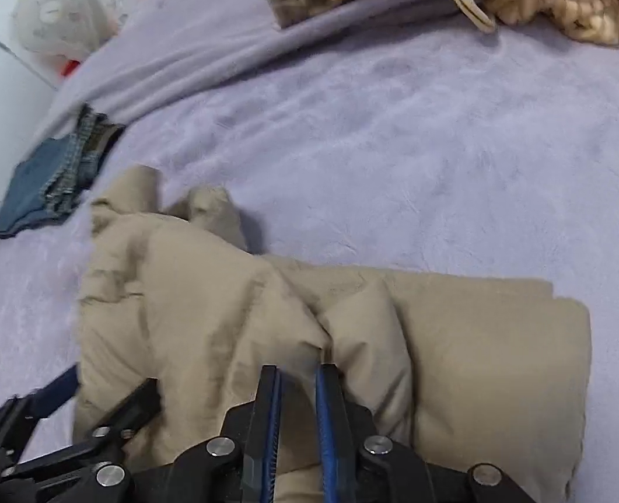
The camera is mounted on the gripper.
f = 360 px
1. From the camera, how far is point column 69, row 277? Roughly is fine.
0.40 meters
2. From the camera, how far is point column 332, row 175? Roughly is fine.
0.30 meters
3. From the camera, how far is point column 531, row 56? Roughly is fine.
0.29 meters
4. From the camera, how far is point column 102, row 188? Roughly is fine.
0.48 meters
